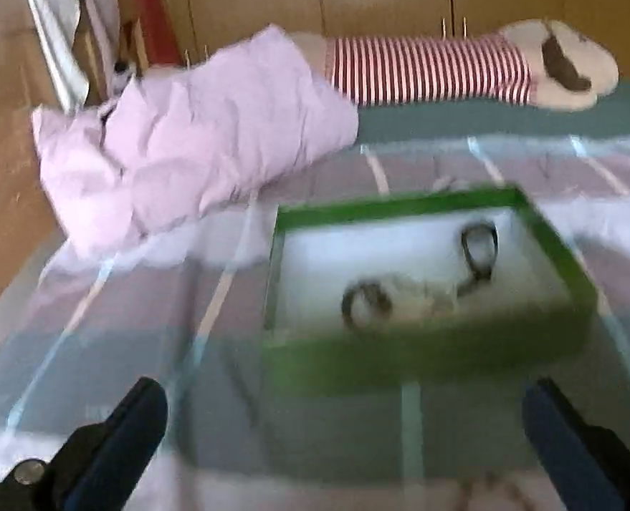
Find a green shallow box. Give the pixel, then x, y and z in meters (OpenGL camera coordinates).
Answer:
[425,356], at (0.085, -0.079, -0.329)

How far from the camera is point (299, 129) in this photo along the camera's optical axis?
70.4 cm

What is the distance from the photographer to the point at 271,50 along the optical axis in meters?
0.777

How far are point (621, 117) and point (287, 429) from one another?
100.9 cm

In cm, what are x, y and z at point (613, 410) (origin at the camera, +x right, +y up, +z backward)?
(24.1, -12.7, -28.2)

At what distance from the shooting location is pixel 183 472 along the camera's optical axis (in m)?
0.294

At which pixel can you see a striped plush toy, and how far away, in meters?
(457,70), 0.977 meters

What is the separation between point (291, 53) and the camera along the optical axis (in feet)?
2.544

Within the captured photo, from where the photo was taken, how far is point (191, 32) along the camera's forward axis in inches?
45.38

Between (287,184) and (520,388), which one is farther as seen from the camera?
(287,184)

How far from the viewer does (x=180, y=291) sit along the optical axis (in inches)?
19.33

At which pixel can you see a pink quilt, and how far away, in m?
(192, 138), 0.641 m

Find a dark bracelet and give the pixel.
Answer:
(373, 299)

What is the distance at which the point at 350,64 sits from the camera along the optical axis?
3.266 ft

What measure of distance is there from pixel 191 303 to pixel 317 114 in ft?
1.347

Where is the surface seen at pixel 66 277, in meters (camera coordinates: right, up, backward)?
(-0.358, -0.031, -0.561)

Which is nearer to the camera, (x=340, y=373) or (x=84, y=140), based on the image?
(x=340, y=373)

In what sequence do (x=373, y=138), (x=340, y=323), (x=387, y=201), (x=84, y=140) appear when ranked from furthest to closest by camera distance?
(x=373, y=138), (x=84, y=140), (x=387, y=201), (x=340, y=323)

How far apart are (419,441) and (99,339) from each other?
354mm

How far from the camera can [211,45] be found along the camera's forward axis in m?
1.177

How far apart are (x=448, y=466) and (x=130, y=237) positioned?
1.653 feet
